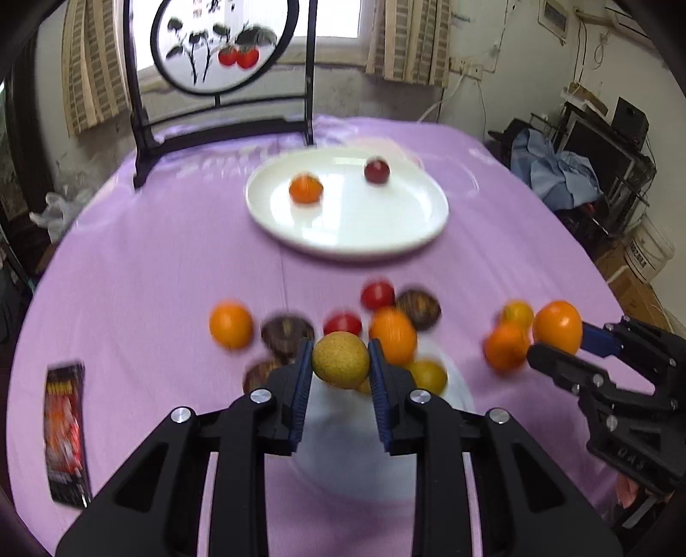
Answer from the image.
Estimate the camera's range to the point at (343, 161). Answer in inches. It's roughly 15.5 inches from the lens.
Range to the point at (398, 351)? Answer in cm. 18.0 centimetres.
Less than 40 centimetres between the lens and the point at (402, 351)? yep
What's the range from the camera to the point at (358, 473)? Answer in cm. It's 14.8 centimetres away.
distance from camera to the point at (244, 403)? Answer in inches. Roughly 2.9 inches from the viewpoint.
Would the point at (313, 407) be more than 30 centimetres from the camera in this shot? nope
